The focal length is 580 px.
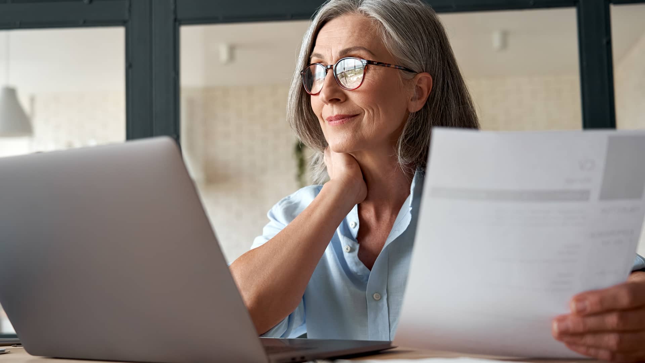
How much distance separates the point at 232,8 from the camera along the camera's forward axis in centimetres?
202

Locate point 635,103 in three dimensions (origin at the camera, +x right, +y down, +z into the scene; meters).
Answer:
(1.70, -0.43, 3.13)

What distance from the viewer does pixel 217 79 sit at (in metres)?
5.44

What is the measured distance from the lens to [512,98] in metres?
5.48

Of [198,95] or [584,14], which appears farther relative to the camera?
[198,95]

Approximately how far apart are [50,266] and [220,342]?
233mm

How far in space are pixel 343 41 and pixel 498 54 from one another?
3864 millimetres

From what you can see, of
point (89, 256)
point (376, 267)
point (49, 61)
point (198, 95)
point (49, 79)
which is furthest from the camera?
point (198, 95)

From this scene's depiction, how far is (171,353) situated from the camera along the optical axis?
67 cm

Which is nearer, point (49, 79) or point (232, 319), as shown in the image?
point (232, 319)

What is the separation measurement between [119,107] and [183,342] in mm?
2448

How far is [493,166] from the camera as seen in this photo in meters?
0.51

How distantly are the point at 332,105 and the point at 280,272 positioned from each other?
0.42m

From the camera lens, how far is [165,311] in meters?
0.63

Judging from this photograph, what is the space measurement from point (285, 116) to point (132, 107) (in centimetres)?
377

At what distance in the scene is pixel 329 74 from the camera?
125 cm

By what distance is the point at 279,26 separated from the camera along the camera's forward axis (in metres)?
3.67

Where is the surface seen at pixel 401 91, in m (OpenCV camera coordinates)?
(0.18, -0.20, 1.29)

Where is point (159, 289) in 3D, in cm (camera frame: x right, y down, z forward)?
(-18, 12, 62)

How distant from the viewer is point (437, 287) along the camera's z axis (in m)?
0.58

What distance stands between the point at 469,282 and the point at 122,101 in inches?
80.5

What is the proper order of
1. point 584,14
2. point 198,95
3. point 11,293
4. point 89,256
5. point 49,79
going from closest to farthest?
point 89,256, point 11,293, point 584,14, point 49,79, point 198,95

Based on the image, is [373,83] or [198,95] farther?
[198,95]
